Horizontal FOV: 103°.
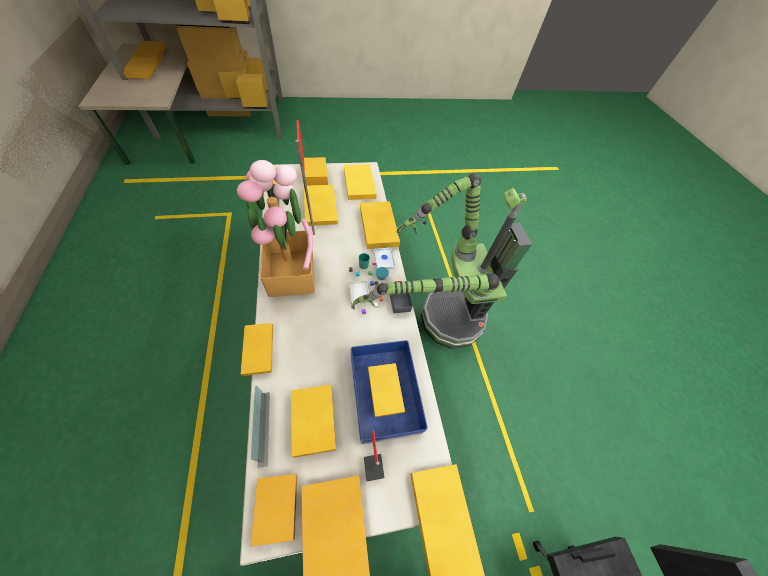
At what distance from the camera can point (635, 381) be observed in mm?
3039

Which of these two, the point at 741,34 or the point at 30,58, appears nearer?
the point at 30,58

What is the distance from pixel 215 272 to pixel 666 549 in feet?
13.084

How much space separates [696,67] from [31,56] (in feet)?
33.533

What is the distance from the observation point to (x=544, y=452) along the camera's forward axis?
2610 mm

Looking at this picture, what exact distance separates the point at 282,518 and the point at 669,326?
13.826ft

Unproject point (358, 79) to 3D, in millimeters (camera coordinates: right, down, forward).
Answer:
(-444, -3631, 5367)

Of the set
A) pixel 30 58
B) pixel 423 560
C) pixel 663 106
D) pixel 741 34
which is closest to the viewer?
pixel 423 560

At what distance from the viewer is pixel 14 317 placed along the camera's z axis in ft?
9.185

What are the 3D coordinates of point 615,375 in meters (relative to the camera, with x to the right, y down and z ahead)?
(2.295, 0.867, 3.055)

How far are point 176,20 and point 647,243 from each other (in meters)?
6.383

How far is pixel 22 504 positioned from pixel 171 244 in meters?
2.386

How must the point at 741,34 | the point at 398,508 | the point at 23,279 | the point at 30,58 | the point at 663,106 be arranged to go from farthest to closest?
the point at 663,106, the point at 741,34, the point at 30,58, the point at 23,279, the point at 398,508

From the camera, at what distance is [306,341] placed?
2122 millimetres

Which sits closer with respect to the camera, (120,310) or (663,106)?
(120,310)

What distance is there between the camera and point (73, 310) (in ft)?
9.606

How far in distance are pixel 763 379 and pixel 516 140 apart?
14.394 feet

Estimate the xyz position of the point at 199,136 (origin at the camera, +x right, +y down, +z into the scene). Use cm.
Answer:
(-273.7, -224.8, 457.2)

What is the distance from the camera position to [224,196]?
154.95 inches

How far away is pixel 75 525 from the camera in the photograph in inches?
82.50

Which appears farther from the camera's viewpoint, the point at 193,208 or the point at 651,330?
the point at 193,208

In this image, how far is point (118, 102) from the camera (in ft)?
11.540

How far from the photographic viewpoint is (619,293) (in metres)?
3.636
